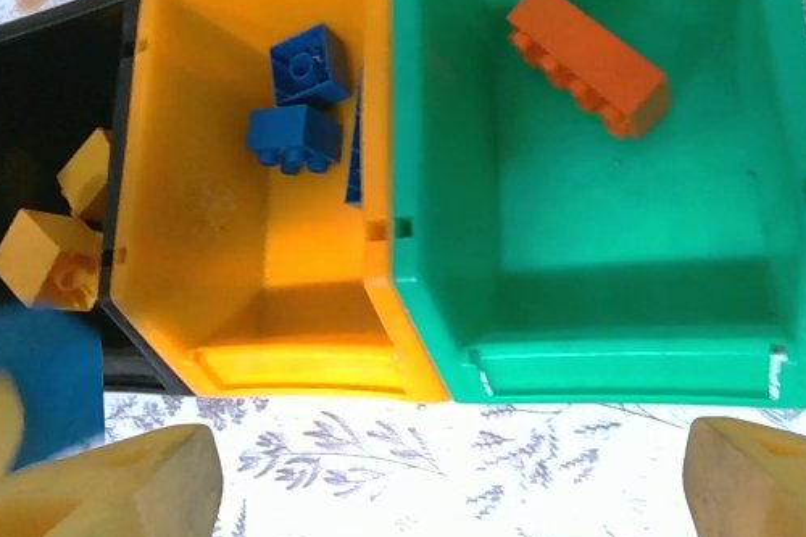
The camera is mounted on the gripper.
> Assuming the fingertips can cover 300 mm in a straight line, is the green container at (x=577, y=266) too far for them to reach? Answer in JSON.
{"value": false}
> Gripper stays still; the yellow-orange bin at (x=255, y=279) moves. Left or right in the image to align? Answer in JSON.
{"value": "right"}
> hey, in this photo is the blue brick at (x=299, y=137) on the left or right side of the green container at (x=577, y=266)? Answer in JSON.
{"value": "left"}
